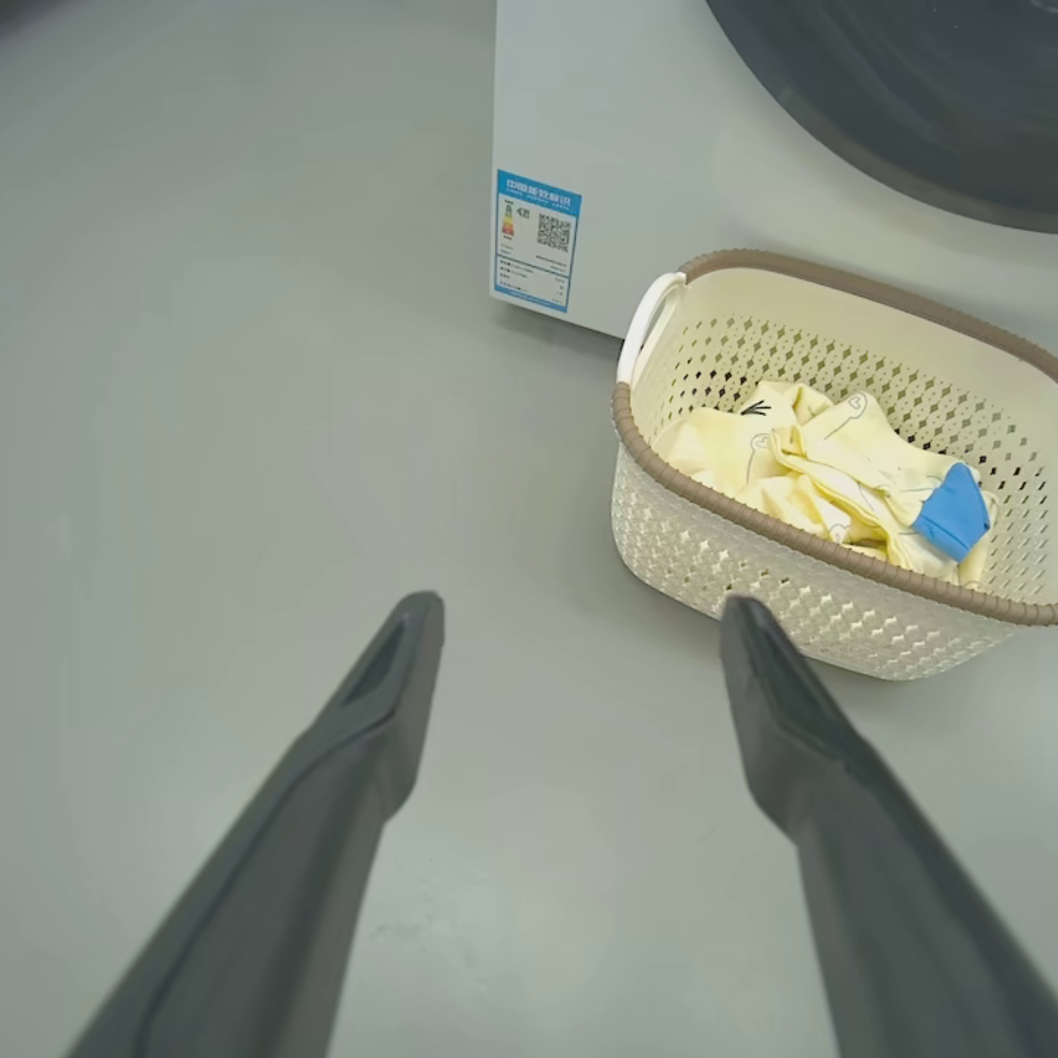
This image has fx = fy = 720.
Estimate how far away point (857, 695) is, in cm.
47.7
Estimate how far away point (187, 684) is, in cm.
43.3
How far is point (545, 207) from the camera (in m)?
0.527
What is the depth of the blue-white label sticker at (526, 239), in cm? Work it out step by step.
Physical span ≈ 6.5 cm
Opposite edges: (495, 236), (575, 246)
Span in the image = sqrt((575 - 495)^2 + (246 - 236)^2) = 81 px
Depth = focal length * physical span / span in the image = 720 * 6.5 / 81 = 57.8 cm
